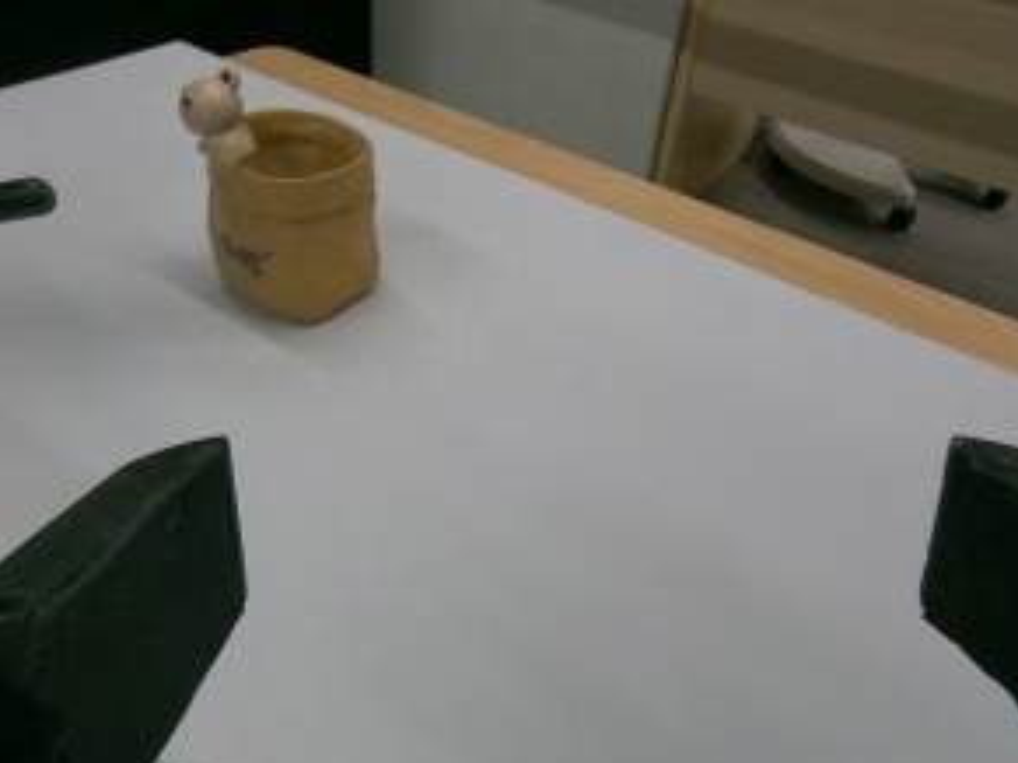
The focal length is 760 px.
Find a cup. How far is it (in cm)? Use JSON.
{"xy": [295, 211], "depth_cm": 33.1}
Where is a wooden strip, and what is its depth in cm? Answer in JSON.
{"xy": [827, 264], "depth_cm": 49.5}
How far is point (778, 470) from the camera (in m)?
0.33
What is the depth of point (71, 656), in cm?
6.1
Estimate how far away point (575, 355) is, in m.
0.38
